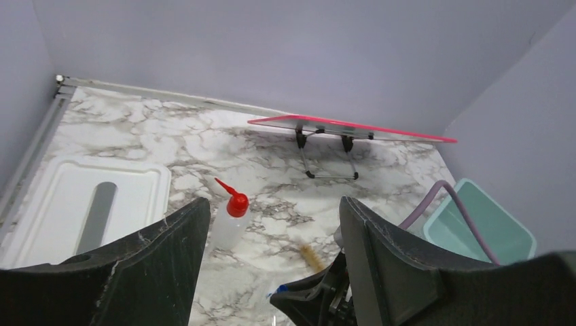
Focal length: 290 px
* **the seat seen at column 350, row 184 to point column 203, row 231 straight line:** Seat not found.
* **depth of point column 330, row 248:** 64.7 centimeters.
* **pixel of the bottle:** column 227, row 221
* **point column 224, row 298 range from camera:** 51.0 centimeters.
